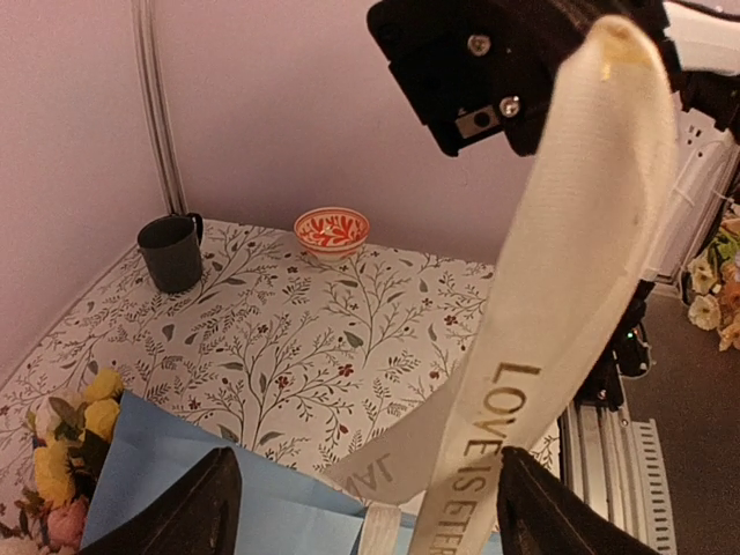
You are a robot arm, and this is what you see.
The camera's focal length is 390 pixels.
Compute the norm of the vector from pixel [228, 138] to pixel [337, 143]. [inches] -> The distance is about 8.2 inches.
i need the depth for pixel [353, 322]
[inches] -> Roughly 20.3 inches from the viewpoint.
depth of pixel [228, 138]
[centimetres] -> Somewhere near 65.9 centimetres.
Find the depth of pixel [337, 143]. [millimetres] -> Its depth is about 621 millimetres.
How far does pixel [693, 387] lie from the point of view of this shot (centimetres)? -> 40.9 centimetres, roughly.
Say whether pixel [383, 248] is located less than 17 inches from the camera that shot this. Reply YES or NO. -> NO
